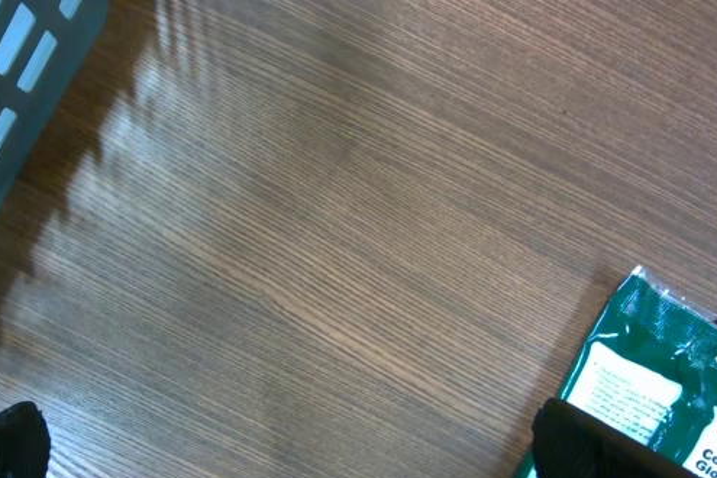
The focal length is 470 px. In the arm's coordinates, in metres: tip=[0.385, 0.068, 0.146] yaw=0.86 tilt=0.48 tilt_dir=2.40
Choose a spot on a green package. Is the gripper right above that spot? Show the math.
Green package: at (661, 378)
Spot straight below the gripper: (286, 330)
Error right in the image: about 0.202 m
Error up in the image: about -0.024 m
Image right, in the arm's axes = (cos(yaw), sin(yaw)) = (cos(0.86), sin(0.86)) = (0.652, 0.758)
Image up, in the arm's axes = (-sin(yaw), cos(yaw)) = (-0.758, 0.652)
Move = error right * image right + error up * image up = 0.202 * (0.652, 0.758) + (-0.024) * (-0.758, 0.652) = (0.150, 0.137) m
Target = tip + move = (0.385, 0.068) + (0.150, 0.137) = (0.535, 0.205) m
Distance to move = sqrt(0.150^2 + 0.137^2) = 0.203 m
Lined up (within 0.02 m)? 0.203 >= 0.02, so no
